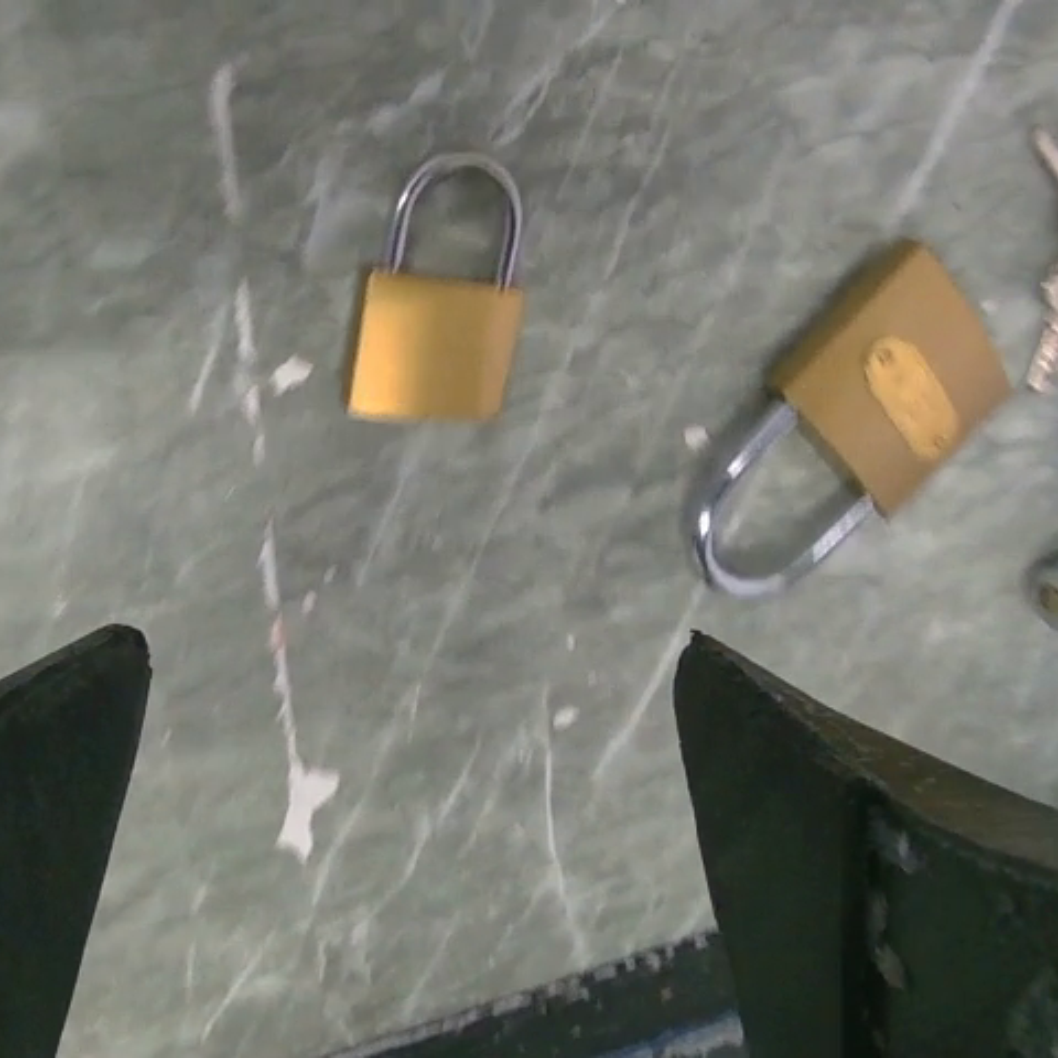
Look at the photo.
| the brass padlock at 439,325 major axis length | 5.7 cm |
| depth at the brass padlock at 439,325 | 20.5 cm |
